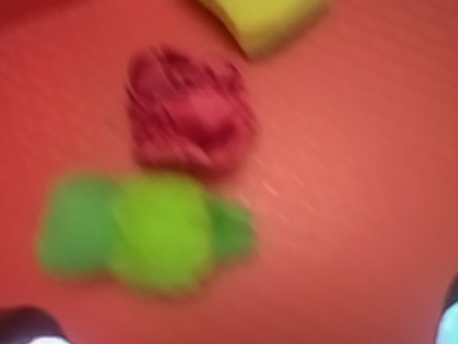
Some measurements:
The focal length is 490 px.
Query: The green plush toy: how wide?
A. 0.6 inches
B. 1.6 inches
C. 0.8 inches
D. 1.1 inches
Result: B. 1.6 inches
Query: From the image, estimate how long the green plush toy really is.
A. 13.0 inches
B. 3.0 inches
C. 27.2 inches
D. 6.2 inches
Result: B. 3.0 inches
